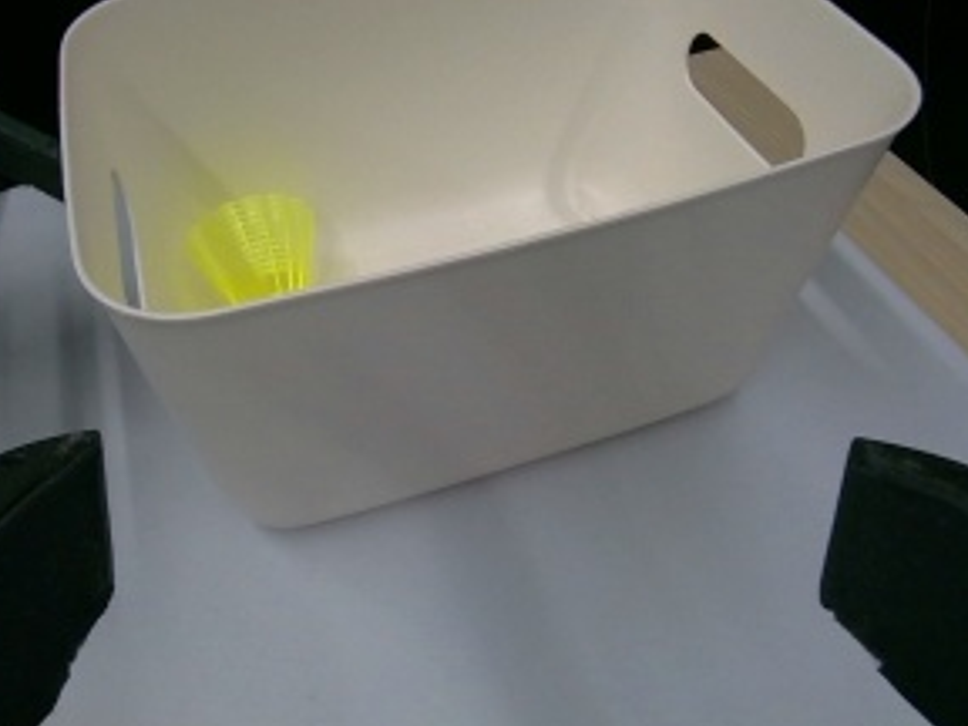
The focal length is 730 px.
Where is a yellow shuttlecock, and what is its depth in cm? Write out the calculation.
Position in the image: (253, 240)
Edges: (196, 262), (313, 232)
Span in pixels = sqrt((313 - 196)^2 + (262 - 232)^2) = 121 px
Actual span ≈ 5.7 cm
Depth = focal length * actual span / span in pixels = 730 * 5.7 / 121 = 34.4 cm
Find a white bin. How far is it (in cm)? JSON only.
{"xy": [573, 247], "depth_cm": 19.9}
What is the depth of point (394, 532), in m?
0.307
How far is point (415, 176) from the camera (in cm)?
38.7
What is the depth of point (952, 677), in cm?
7.2
